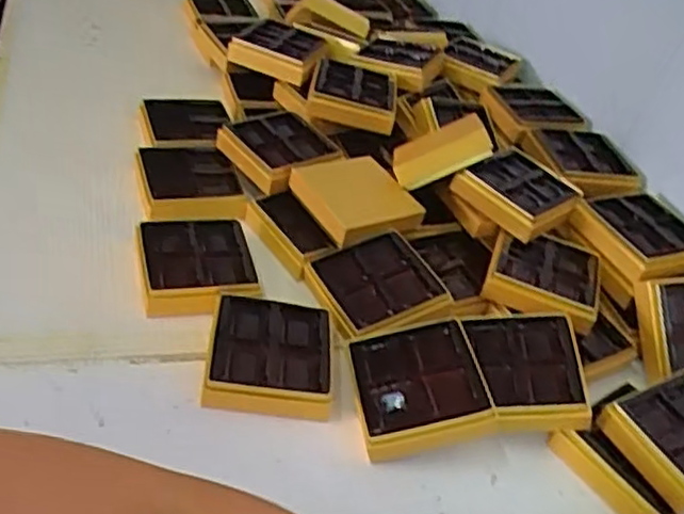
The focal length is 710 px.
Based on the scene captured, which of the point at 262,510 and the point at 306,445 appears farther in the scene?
the point at 306,445

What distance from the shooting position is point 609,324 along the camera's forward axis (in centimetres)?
69.0

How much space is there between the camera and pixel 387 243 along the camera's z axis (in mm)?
676

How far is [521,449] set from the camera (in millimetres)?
575

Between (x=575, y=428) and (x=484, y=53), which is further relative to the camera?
(x=484, y=53)

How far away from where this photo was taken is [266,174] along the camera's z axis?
72.2 cm

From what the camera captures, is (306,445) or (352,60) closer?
(306,445)

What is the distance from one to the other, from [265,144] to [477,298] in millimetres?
283

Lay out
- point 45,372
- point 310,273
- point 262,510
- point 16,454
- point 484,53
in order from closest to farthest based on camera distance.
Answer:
point 16,454
point 262,510
point 45,372
point 310,273
point 484,53

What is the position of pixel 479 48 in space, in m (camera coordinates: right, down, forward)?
(0.200, -0.303, 1.024)

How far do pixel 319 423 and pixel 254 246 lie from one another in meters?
0.20

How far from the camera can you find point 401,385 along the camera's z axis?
22.03 inches

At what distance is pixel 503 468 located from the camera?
564mm

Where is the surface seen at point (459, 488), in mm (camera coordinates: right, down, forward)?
(88, 173, 542)

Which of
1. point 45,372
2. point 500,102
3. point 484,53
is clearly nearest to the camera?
point 45,372

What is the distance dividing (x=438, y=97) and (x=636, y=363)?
0.40m

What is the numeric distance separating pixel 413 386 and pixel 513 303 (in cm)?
15.1

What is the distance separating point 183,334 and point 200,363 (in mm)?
38

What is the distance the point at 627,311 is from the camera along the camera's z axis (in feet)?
2.25

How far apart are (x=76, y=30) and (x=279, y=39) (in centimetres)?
34.1

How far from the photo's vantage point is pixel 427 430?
0.53 m

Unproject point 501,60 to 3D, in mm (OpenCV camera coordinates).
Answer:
(234, -289, 1036)

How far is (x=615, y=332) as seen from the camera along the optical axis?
0.70 m
